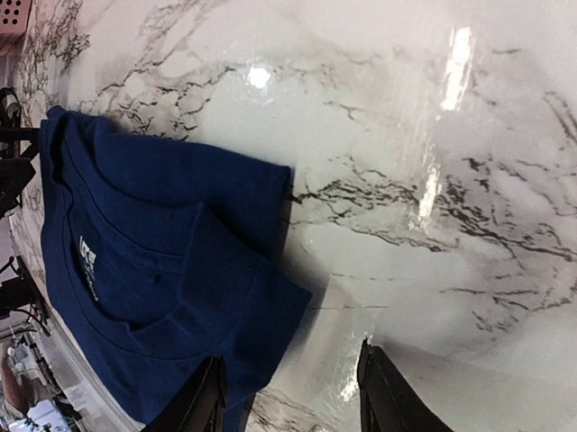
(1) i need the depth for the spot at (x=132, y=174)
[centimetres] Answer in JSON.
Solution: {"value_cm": 11.8}
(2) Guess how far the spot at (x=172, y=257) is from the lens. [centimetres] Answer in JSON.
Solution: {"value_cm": 11.0}
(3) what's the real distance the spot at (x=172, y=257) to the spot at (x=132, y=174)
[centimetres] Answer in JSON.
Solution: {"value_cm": 4.0}
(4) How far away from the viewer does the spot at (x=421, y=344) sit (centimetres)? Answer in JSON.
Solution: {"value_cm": 8.9}
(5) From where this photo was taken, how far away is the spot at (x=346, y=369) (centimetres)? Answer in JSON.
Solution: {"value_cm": 10.7}
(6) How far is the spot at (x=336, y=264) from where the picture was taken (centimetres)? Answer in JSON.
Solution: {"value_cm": 10.1}
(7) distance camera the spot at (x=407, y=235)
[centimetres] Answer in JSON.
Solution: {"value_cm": 8.6}
